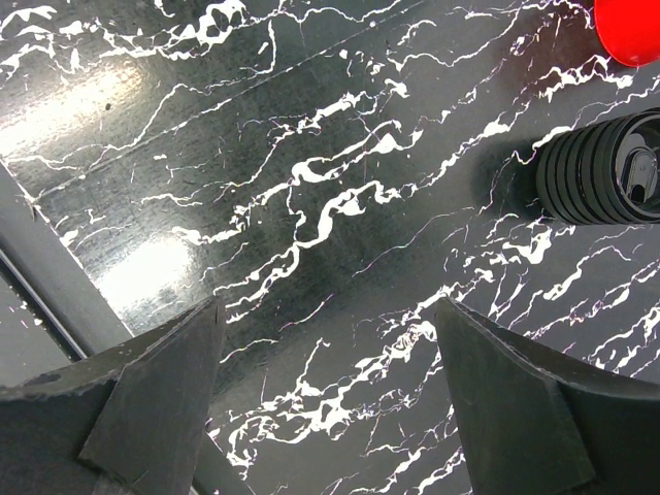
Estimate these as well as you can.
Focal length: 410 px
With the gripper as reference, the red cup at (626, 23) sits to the right.
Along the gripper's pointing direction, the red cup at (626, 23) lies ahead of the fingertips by 317 millimeters.
